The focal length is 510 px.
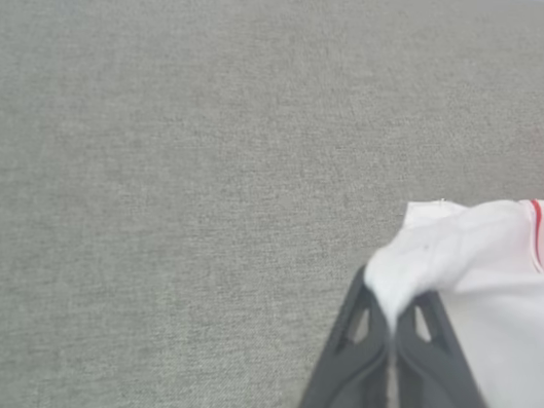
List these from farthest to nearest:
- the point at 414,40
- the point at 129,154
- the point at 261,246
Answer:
the point at 414,40, the point at 129,154, the point at 261,246

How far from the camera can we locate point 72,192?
0.269m

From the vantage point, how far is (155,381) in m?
0.213

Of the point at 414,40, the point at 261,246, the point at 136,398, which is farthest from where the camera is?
the point at 414,40

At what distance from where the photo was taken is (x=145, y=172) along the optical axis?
277 millimetres

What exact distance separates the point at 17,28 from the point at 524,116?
1.049 feet

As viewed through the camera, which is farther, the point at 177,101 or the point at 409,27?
the point at 409,27

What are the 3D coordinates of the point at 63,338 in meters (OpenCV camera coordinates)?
(-0.080, 0.054, 0.224)

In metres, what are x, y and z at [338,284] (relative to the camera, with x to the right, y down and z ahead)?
(0.031, 0.037, 0.238)

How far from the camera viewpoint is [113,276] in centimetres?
24.1

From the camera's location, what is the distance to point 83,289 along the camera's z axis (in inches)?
9.33

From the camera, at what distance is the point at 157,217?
0.260 meters

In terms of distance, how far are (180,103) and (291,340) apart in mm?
156

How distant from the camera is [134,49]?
13.51 inches

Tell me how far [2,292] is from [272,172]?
0.417 feet

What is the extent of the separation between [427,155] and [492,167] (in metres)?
0.040

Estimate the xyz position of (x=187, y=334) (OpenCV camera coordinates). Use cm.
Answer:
(-3.4, 5.5, 22.4)

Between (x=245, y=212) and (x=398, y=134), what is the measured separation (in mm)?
105

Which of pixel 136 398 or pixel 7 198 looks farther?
pixel 7 198

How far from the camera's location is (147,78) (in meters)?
0.324

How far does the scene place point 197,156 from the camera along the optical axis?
0.285m

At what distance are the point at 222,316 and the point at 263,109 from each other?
13.1 centimetres

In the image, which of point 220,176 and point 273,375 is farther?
point 220,176
